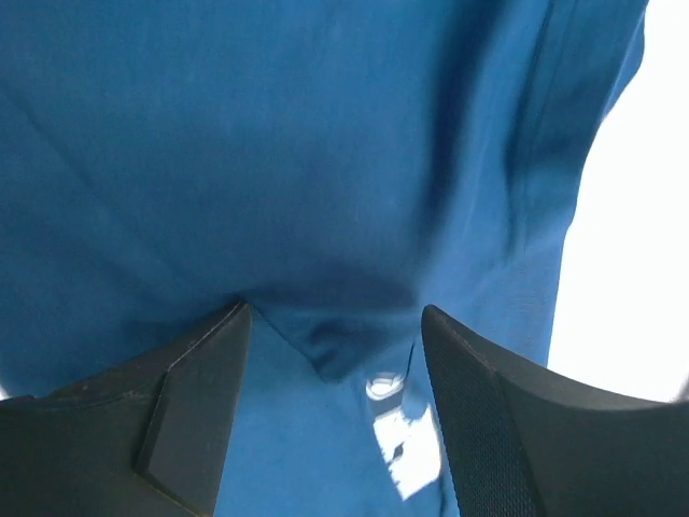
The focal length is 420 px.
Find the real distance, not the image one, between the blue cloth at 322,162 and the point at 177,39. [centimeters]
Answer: ~5.0 centimeters
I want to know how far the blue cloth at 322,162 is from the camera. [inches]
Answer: ~5.1 inches
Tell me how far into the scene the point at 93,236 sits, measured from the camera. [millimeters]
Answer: ~115 millimeters
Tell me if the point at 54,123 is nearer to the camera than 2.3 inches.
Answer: no
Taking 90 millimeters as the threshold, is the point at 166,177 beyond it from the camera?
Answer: yes
